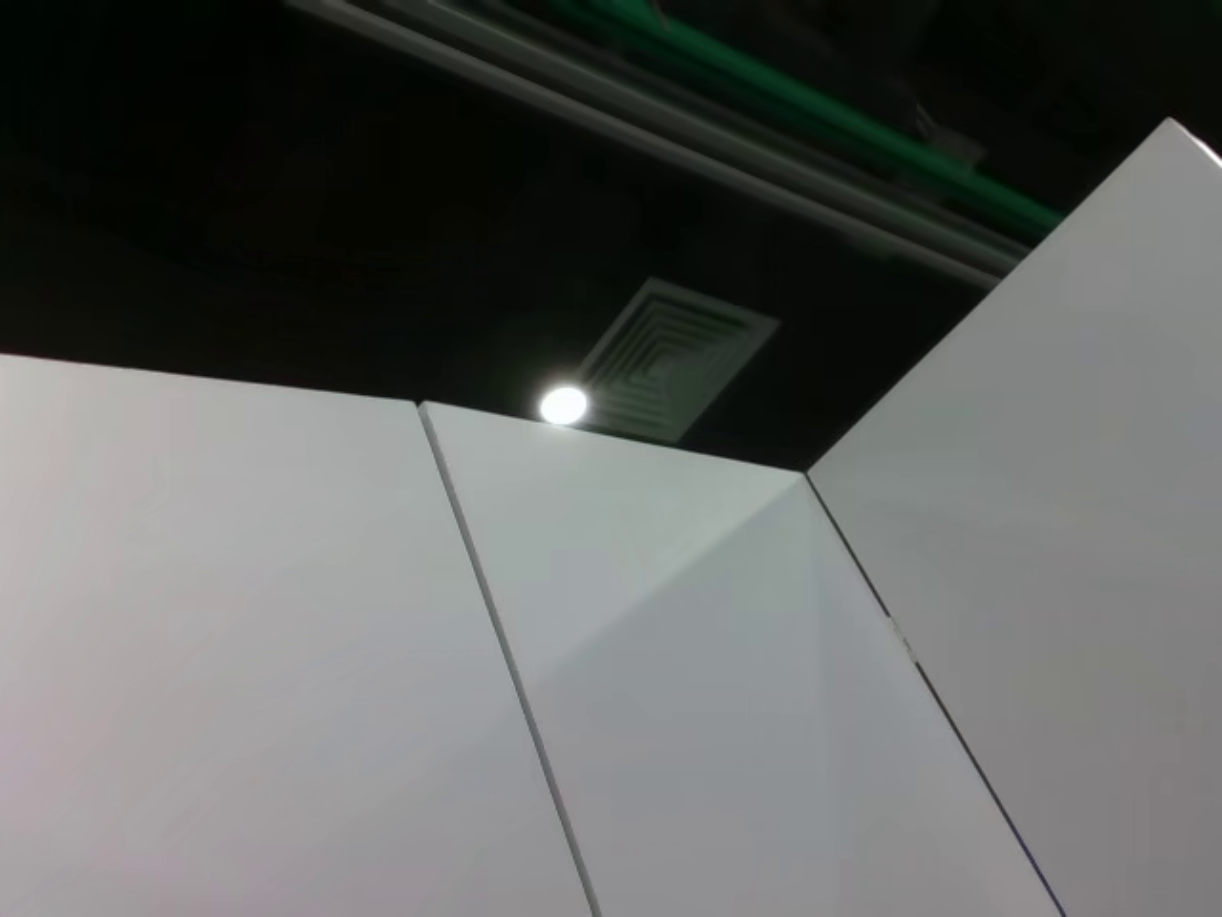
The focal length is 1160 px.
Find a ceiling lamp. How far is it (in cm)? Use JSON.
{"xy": [564, 402], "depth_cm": 269.3}
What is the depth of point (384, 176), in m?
2.064
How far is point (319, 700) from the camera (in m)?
0.569
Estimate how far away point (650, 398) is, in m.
2.812
